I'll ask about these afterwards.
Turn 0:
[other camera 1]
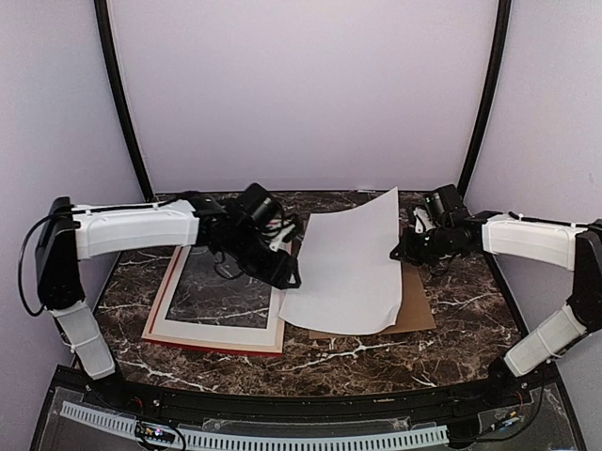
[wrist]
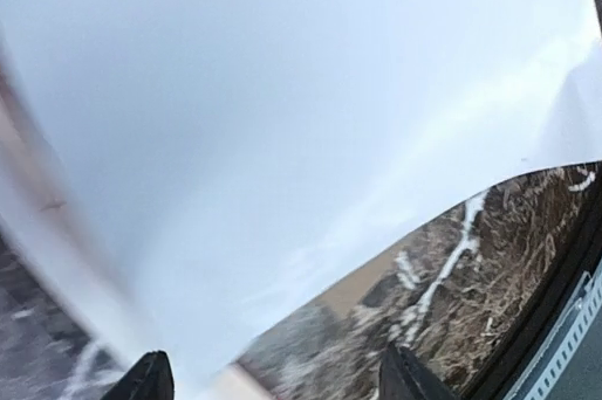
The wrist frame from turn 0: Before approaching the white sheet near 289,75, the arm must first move one centimetre right and four centimetres up.
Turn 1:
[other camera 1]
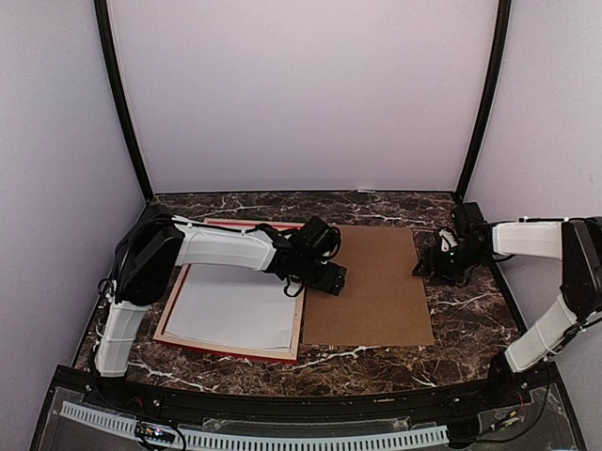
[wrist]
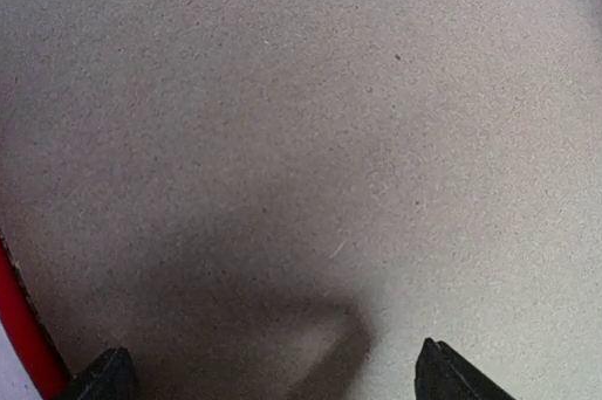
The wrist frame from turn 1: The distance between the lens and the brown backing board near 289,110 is twelve centimetres.
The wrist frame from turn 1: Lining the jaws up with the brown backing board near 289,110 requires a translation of zero centimetres right and five centimetres up.
